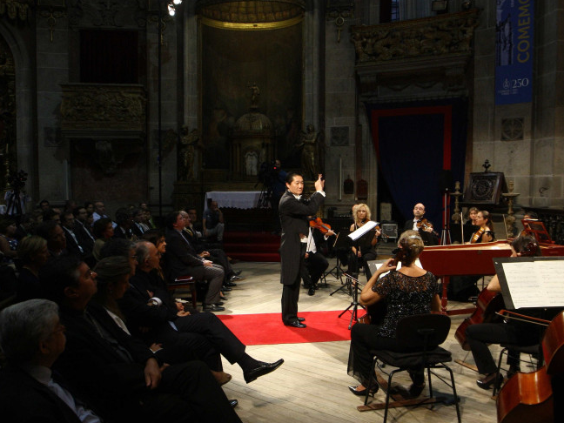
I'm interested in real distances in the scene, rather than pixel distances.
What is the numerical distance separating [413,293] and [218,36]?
478 inches

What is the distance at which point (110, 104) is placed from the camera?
12.5 meters

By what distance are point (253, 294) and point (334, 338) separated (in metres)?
2.45

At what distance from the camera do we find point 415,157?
1256 cm

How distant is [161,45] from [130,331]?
34.4ft

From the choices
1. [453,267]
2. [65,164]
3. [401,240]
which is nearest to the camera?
[401,240]

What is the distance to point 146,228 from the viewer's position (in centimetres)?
957

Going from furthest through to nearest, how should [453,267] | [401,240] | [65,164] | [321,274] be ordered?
1. [65,164]
2. [321,274]
3. [453,267]
4. [401,240]

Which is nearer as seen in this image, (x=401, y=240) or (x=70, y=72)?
(x=401, y=240)

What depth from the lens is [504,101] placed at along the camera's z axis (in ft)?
36.1

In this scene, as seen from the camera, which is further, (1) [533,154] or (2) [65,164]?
(2) [65,164]

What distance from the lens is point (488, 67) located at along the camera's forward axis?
1137cm

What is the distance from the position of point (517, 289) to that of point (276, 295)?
459cm

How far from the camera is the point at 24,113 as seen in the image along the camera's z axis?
1301cm

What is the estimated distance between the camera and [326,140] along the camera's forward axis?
1315cm

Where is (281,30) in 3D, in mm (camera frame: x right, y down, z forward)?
(-13, -4704, 14530)

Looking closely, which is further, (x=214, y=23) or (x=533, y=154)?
(x=214, y=23)

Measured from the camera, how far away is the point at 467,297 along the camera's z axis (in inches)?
289

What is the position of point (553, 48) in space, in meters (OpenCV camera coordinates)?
(4.97, -2.98, 10.23)

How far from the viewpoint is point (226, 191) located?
1265 cm

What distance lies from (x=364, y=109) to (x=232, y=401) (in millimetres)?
9904

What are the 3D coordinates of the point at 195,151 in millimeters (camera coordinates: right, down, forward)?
(-2076, -1427, 13308)

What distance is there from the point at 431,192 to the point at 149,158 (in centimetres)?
664
